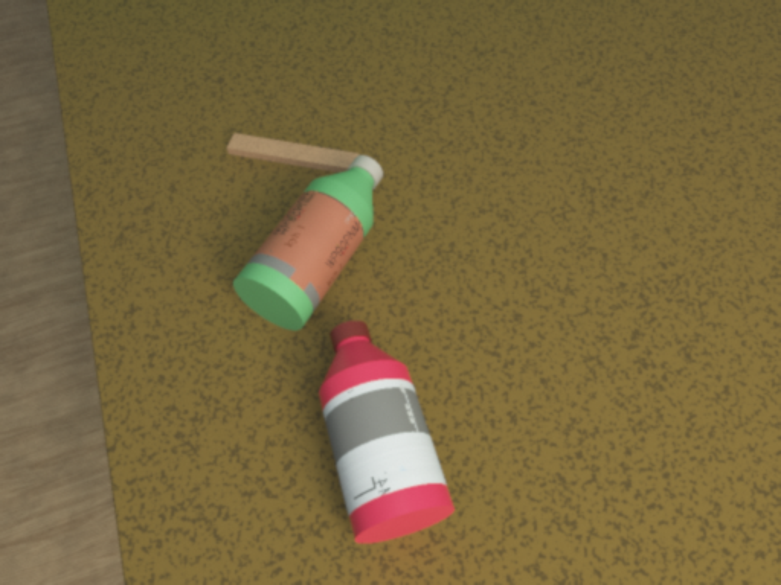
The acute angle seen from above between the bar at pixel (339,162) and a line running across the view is 13 deg.
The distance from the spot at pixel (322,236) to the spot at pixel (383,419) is 0.16 m.
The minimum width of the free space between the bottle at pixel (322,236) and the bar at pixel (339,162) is 0.02 m.
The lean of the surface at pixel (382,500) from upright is 70 deg.
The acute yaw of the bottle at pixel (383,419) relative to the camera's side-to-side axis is 74 deg.
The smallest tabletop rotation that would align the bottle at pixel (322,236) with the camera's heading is 29 deg.
